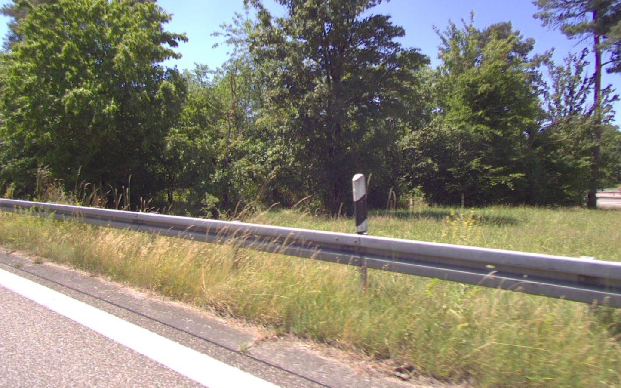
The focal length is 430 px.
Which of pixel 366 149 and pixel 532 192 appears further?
pixel 532 192

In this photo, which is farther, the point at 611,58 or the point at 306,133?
the point at 611,58

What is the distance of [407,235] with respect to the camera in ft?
30.3

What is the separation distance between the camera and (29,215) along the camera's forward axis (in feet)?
29.8

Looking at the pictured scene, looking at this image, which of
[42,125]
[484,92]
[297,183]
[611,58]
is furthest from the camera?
[611,58]

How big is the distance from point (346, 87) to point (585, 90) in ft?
71.3

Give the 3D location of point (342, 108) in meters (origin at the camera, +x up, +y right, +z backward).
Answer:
(2.57, 0.97, -13.10)

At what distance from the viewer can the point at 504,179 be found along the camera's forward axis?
66.4ft

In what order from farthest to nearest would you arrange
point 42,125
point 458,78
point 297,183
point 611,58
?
point 611,58
point 458,78
point 297,183
point 42,125

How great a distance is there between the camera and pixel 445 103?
84.5 feet

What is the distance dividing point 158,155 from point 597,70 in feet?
90.0

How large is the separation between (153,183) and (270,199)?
632 cm

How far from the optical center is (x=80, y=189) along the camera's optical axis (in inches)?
516

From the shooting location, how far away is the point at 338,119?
13306 mm

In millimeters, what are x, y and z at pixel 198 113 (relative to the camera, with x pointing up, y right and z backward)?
(2697, -3882, -14532)

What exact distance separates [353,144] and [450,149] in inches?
444

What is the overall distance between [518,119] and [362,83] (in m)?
10.5

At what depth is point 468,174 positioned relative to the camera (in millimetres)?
20826

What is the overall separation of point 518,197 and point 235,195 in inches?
593

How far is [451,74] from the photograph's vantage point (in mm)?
24285

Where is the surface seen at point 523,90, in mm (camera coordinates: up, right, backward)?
(4862, 10224, -20854)

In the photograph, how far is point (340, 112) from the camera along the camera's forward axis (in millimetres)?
14157

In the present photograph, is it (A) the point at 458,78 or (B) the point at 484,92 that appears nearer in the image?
(B) the point at 484,92
